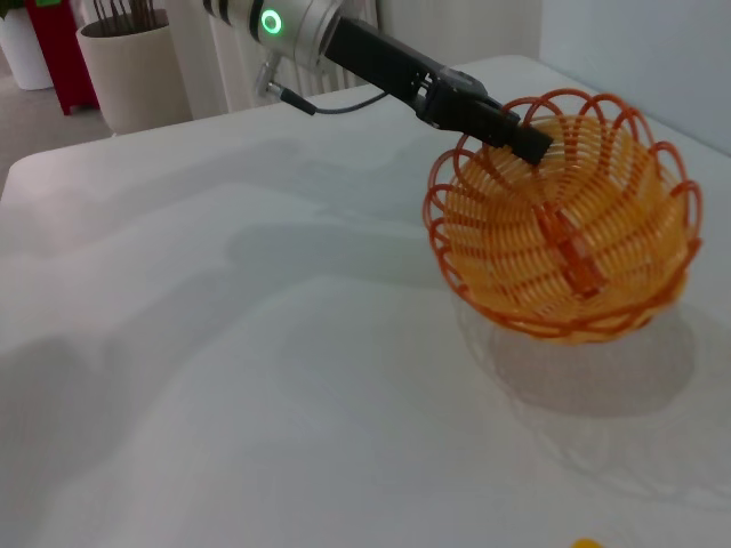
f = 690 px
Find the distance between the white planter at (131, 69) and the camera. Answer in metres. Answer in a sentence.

The white planter at (131, 69) has a depth from the camera of 1.807m.

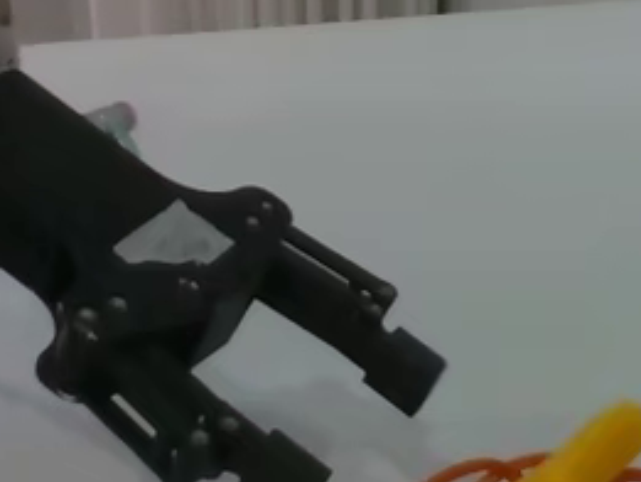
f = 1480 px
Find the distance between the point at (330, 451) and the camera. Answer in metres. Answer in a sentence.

The point at (330, 451) has a depth from the camera of 0.478m.

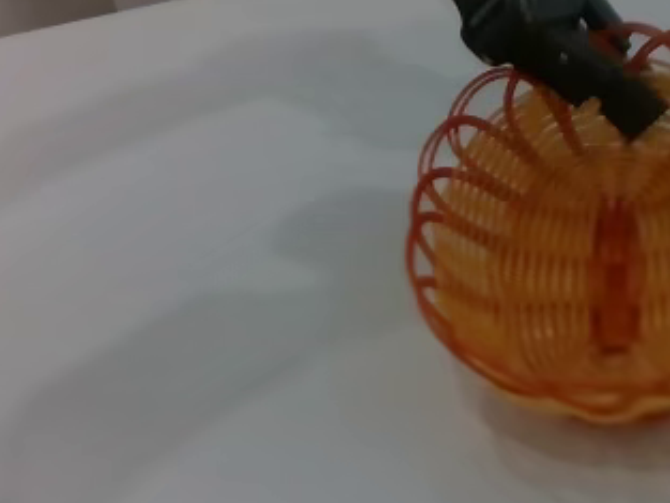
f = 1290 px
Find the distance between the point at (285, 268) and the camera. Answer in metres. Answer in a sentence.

The point at (285, 268) has a depth from the camera of 0.531m.

